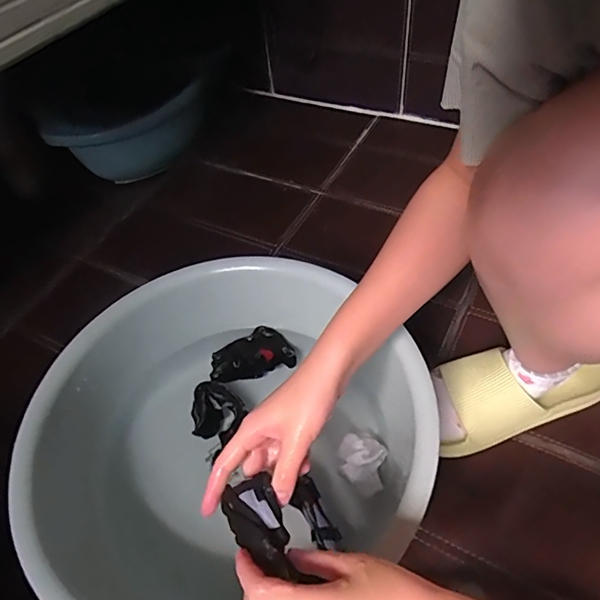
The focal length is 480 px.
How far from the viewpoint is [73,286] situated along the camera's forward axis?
79.5 cm

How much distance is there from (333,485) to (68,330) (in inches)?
20.01

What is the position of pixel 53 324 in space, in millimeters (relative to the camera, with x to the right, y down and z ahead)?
(-391, 39, 767)

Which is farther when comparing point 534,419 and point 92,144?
point 92,144

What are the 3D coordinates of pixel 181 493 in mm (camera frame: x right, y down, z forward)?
(-134, 220, 548)

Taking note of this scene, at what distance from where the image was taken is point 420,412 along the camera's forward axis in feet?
1.420

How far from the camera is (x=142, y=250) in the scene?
828mm

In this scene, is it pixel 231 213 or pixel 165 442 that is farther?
pixel 231 213

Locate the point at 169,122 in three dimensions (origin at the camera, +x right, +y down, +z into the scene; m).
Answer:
(-0.239, -0.325, 0.885)

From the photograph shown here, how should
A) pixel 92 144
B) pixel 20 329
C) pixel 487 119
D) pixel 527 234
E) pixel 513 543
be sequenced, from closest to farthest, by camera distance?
1. pixel 527 234
2. pixel 487 119
3. pixel 513 543
4. pixel 20 329
5. pixel 92 144

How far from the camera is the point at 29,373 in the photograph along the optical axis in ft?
2.427

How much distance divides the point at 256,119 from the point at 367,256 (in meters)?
0.428

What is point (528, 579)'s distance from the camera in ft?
1.621

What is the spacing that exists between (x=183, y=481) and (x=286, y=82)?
865 millimetres

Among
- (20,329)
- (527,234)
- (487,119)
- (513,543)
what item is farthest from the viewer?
(20,329)

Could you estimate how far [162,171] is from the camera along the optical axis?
96.2cm

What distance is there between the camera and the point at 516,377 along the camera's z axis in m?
0.520

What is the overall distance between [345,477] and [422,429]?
0.121 m

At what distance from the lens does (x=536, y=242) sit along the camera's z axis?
248 millimetres

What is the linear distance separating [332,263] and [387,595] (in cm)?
56.0

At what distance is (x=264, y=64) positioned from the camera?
104.2cm

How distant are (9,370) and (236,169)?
0.512m
